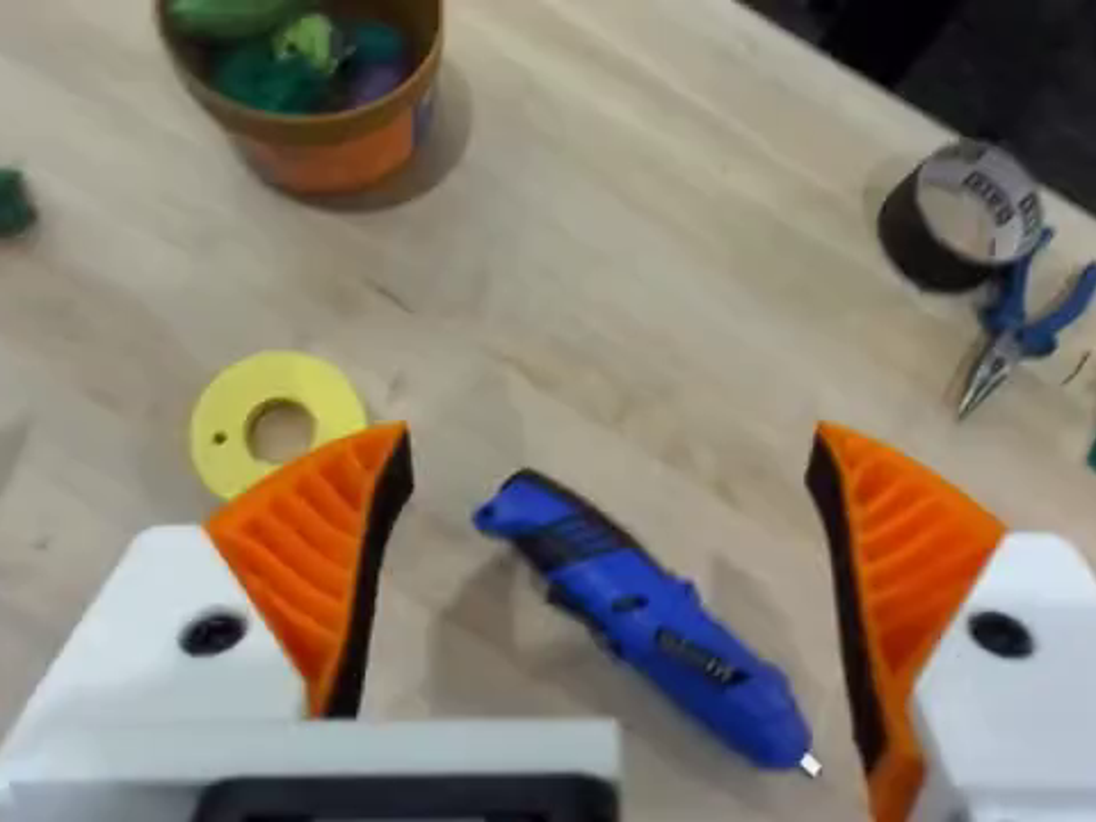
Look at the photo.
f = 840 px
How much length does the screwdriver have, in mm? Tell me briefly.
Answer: Roughly 202 mm at its longest.
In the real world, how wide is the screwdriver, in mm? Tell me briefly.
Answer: About 52 mm across.
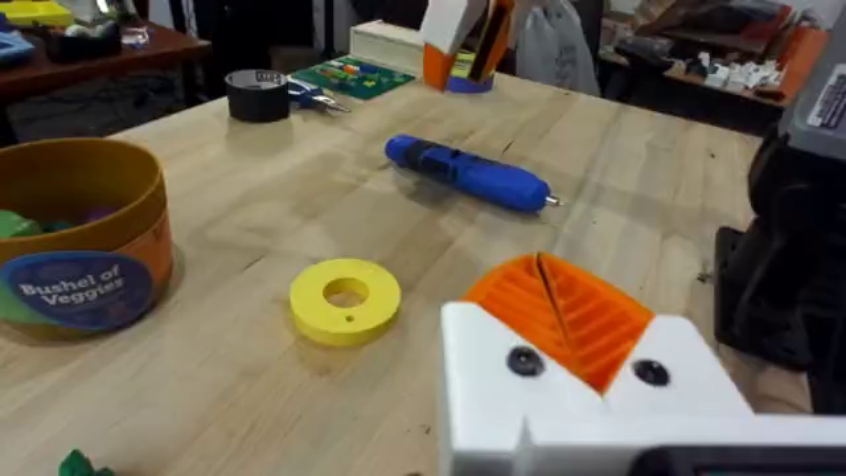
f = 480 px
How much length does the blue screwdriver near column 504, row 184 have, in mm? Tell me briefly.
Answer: Roughly 221 mm at its longest.
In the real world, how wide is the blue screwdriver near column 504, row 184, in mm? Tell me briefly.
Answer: About 44 mm across.
